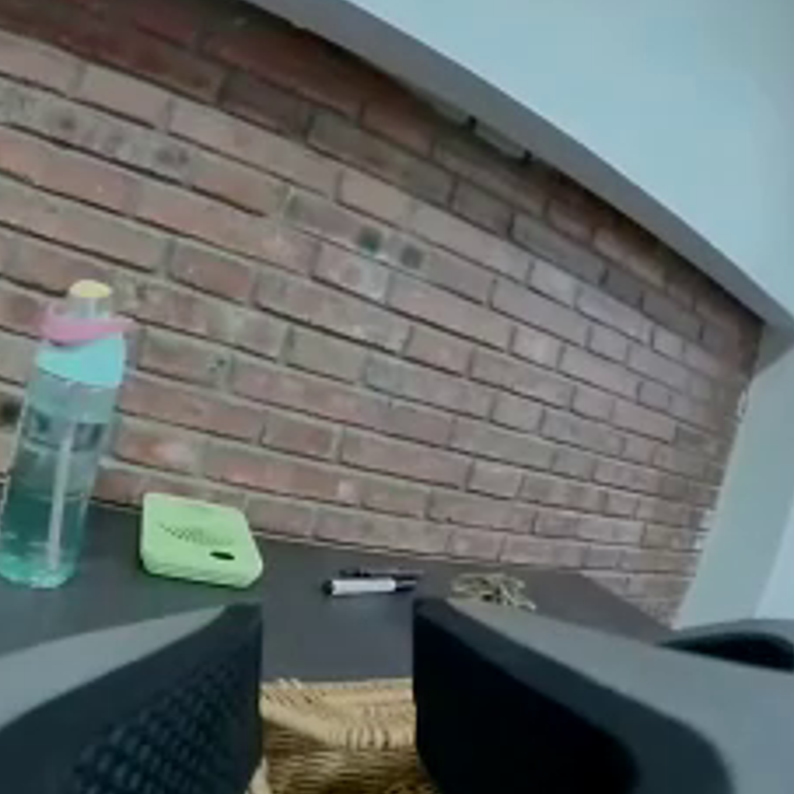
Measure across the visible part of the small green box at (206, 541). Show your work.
True size ≈ 12.9 cm
Edges: (143, 531), (257, 550)
Size in the image = sqrt((257 - 143)^2 + (550 - 531)^2) = 116 px
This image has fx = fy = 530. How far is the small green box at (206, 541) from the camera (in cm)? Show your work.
Distance = focal length * true size / size in the image = 530 * 12.9 / 116 = 58.9 cm
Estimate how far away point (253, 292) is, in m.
0.69
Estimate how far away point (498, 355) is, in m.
0.85
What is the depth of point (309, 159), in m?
0.70
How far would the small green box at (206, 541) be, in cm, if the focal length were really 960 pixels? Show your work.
Distance = focal length * true size / size in the image = 960 * 12.9 / 116 = 106.8 cm
